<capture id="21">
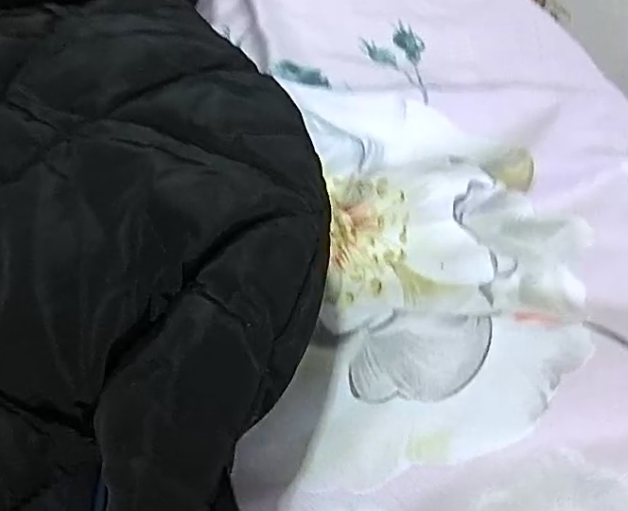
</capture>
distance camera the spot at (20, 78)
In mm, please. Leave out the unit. 213
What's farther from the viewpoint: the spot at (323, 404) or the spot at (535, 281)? spot at (535, 281)
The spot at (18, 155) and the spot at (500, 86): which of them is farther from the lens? spot at (500, 86)
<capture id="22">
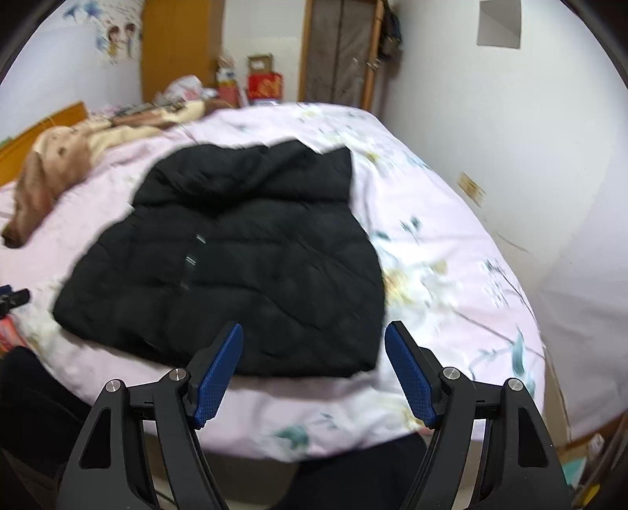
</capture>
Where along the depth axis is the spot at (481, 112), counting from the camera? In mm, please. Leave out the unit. 888
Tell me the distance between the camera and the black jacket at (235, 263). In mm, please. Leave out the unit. 295
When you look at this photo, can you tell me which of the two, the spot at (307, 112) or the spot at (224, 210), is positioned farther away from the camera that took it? spot at (307, 112)
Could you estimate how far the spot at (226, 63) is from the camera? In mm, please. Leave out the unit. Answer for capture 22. 1830
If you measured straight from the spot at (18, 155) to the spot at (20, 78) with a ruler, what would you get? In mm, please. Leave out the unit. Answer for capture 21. 54
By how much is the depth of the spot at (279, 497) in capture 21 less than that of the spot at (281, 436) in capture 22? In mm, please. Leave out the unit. 52
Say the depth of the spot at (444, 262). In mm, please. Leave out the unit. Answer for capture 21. 216
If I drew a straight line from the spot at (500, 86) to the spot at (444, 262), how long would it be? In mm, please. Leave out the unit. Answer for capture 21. 135
